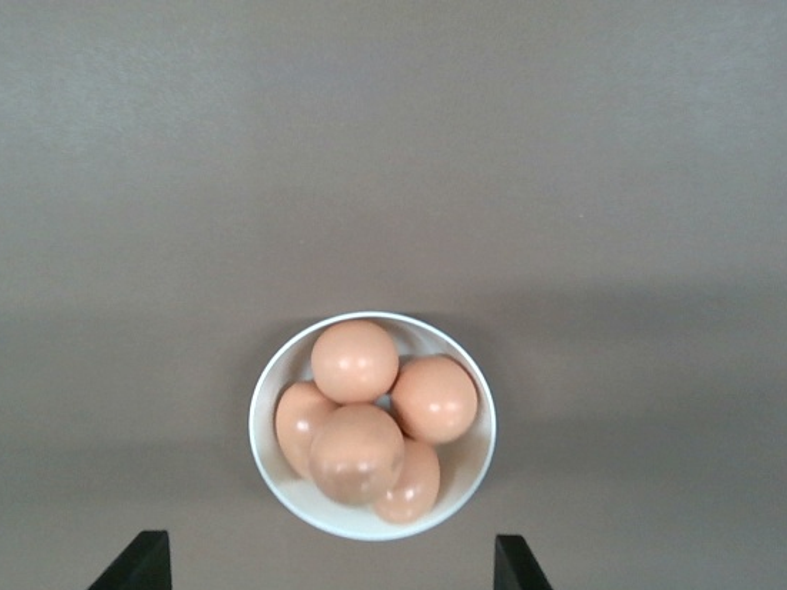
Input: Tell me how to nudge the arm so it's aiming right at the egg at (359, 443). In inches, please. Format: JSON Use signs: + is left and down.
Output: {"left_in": -0.2, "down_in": -0.4}
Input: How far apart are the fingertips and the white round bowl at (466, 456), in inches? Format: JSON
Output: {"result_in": 5.2}
